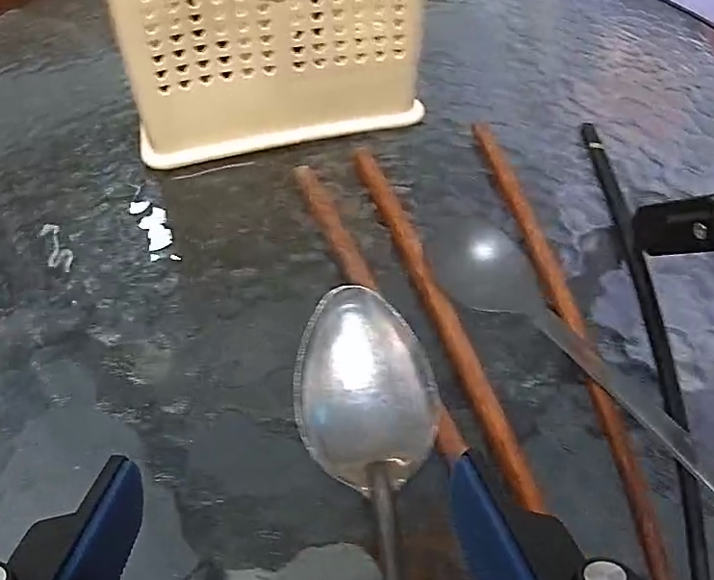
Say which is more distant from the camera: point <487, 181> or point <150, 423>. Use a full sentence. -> In terms of distance to the camera, between point <487, 181> and point <150, 423> the larger belongs to point <487, 181>.
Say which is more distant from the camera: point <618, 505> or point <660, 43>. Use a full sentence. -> In terms of distance to the camera, between point <618, 505> and point <660, 43> the larger belongs to point <660, 43>.
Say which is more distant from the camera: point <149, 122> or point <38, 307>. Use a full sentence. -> In terms of distance to the camera, between point <149, 122> and point <38, 307> the larger belongs to point <149, 122>.
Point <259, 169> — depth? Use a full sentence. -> The range from the camera to point <259, 169> is 25.0 cm.
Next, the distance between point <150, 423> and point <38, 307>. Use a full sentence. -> The estimated distance from point <38, 307> to point <150, 423> is 7.3 cm.
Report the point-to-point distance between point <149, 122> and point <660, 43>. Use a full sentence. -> Taking depth into account, point <149, 122> and point <660, 43> are 37.7 cm apart.
